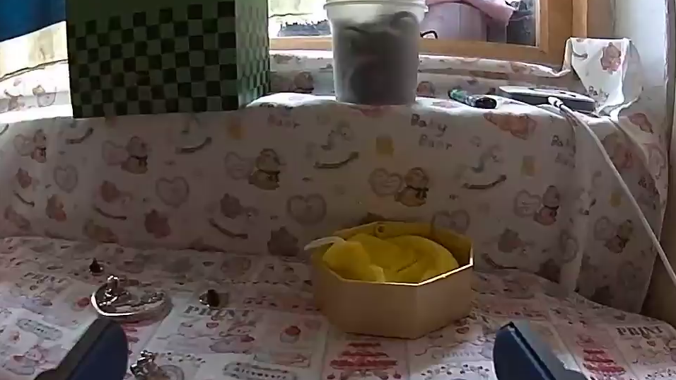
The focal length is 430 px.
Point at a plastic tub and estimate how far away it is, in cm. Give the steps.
Position in the image: (376, 25)
Edges: (332, 46), (418, 46)
Apparent span = 418 - 332 = 86 px
Real span: about 7.8 cm
Depth = focal length * real span / apparent span = 430 * 7.8 / 86 = 39.0 cm
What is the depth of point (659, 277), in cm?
31.6
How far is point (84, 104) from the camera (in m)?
0.37
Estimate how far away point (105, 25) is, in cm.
33.9
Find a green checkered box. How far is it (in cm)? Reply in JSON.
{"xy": [175, 37], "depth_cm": 33.8}
